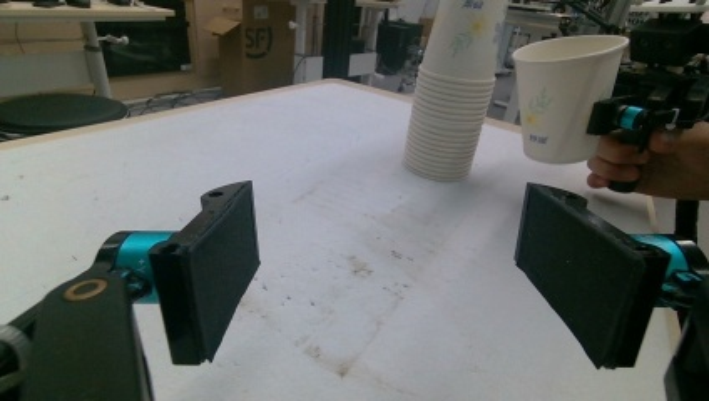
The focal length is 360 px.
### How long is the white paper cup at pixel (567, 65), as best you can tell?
10 cm

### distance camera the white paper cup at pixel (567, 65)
24 cm

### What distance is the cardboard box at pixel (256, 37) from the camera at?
238 cm

